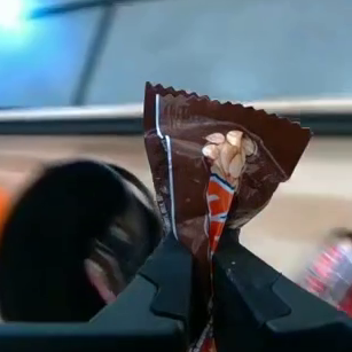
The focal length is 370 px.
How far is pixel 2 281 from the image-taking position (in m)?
0.299

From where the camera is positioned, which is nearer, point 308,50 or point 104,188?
point 104,188

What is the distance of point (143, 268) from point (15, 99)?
2.158m

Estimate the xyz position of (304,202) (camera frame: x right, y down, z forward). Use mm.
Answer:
(111, 23, 325)

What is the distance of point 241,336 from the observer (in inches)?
2.66

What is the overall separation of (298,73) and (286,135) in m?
1.323

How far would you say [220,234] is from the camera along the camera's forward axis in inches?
3.57

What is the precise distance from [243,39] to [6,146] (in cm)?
117.6

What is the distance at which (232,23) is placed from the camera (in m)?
1.524

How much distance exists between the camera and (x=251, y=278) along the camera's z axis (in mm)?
73

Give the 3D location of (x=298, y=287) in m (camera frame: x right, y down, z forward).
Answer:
(0.023, 0.021, 0.069)

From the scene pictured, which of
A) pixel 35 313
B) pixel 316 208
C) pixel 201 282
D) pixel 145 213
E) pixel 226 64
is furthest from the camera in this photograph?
pixel 226 64

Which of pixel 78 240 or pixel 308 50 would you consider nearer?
pixel 78 240

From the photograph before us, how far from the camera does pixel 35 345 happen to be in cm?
3.4

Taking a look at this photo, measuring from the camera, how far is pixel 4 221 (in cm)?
31.4

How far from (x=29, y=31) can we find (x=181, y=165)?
7.919ft

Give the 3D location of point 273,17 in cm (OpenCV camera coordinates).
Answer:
(37.4, -60.7, 144.5)

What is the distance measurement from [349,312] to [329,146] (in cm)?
14.0

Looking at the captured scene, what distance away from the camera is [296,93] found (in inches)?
50.68

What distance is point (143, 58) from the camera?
5.491ft

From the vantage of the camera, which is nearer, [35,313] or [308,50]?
[35,313]

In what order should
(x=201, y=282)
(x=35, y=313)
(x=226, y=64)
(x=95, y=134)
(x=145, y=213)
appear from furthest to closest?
(x=226, y=64), (x=95, y=134), (x=35, y=313), (x=145, y=213), (x=201, y=282)

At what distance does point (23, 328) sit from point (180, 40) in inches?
66.47
